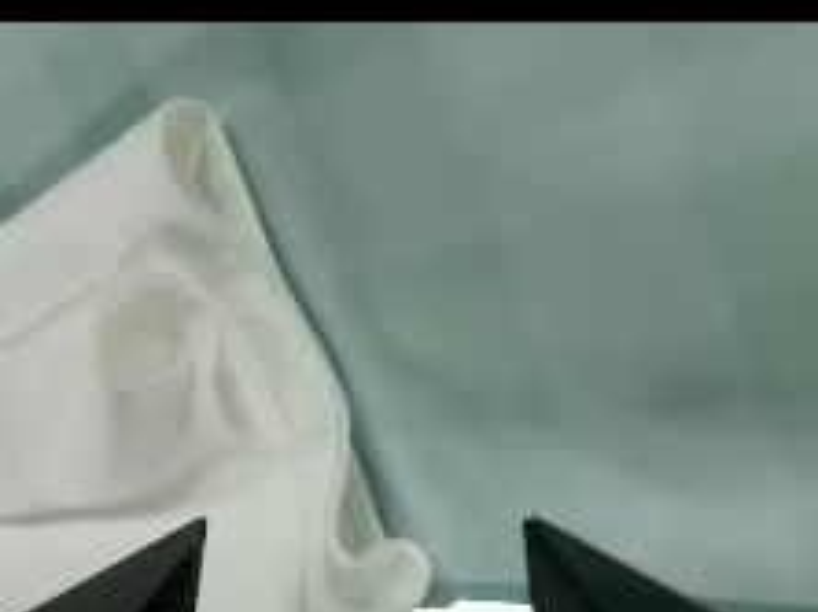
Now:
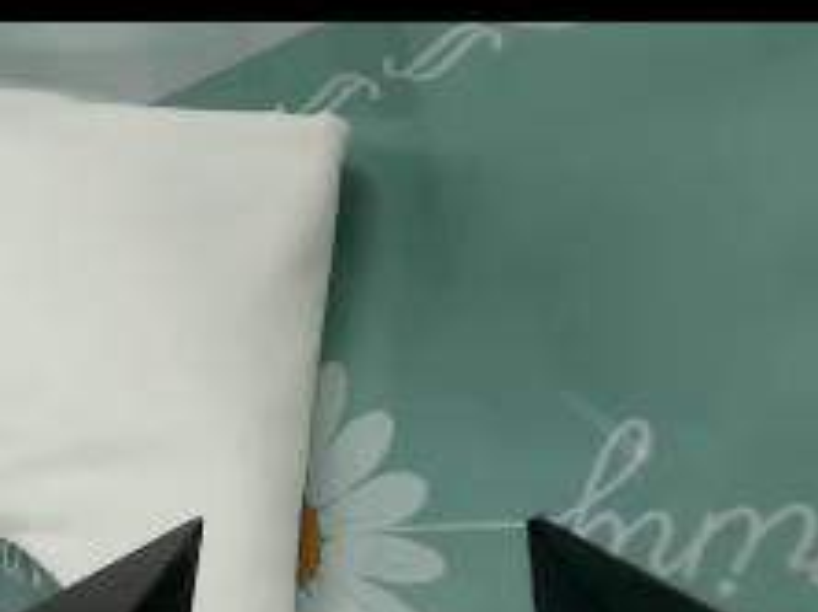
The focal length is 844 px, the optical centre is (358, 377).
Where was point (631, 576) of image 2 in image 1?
on the gripper
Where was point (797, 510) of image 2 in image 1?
out of view
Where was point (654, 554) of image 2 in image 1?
out of view
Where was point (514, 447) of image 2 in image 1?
out of view
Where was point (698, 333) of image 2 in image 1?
out of view
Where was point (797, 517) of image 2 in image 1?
out of view
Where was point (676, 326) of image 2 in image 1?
out of view
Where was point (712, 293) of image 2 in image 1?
out of view
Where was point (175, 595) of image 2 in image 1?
on the gripper
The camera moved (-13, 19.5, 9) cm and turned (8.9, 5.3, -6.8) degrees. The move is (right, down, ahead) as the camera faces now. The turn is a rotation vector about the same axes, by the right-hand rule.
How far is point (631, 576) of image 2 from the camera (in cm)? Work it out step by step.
In image 1: it moves with the camera, so can't triangulate
Depth by eye ≈ 15.9 cm
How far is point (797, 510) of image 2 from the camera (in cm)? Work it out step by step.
In image 1: out of view, so can't triangulate
Depth by eye ≈ 18.4 cm
